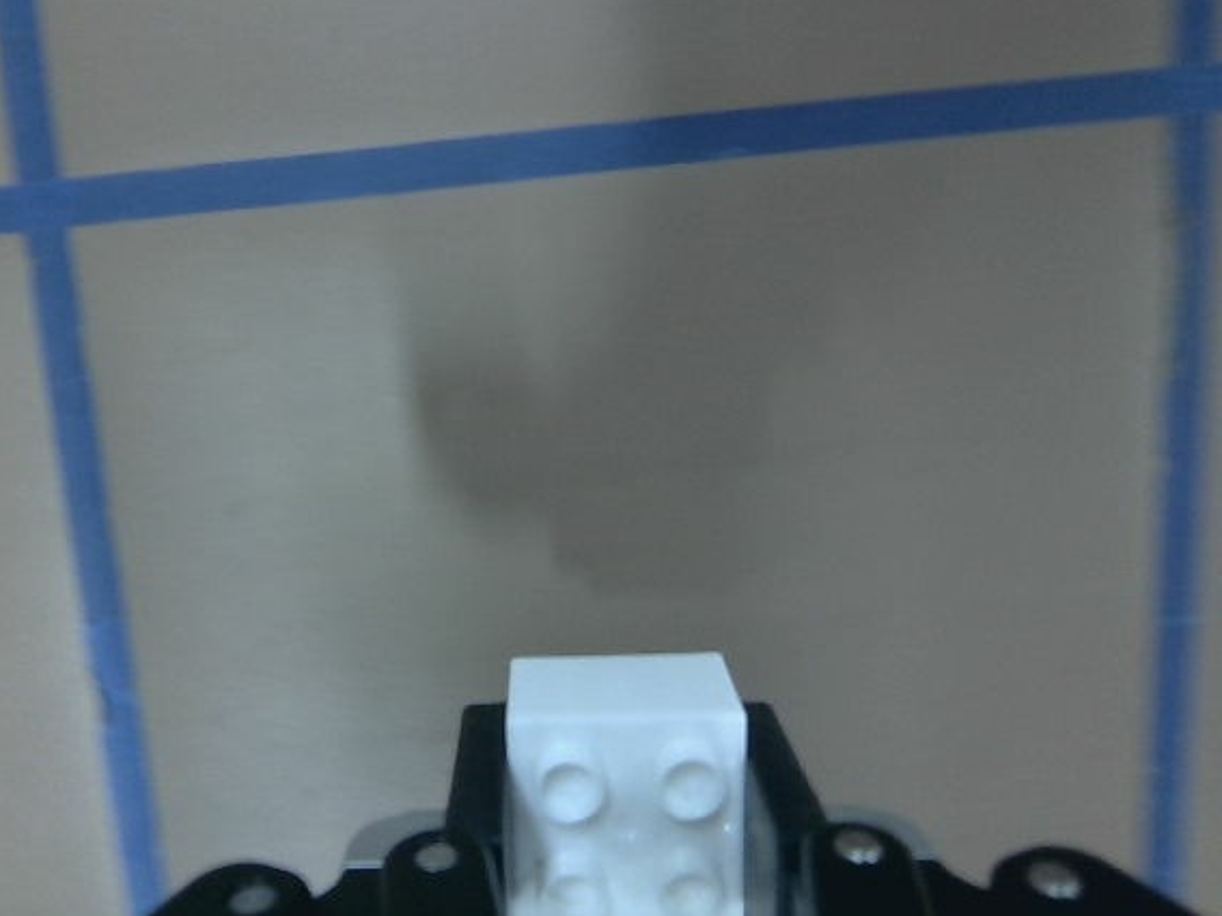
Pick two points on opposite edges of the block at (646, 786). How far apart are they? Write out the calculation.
Real size ~ 3.1 cm
Endpoints: (509, 786), (742, 786)
Size in the image = 742 - 509 = 233 px
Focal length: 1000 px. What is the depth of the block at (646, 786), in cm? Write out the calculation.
Depth = focal length * real size / size in the image = 1000 * 3.1 / 233 = 13.3 cm
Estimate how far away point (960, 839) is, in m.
0.24
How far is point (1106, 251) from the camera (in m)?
0.21
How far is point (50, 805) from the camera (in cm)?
23.4
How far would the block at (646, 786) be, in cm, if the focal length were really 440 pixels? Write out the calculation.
Depth = focal length * real size / size in the image = 440 * 3.1 / 233 = 5.9 cm
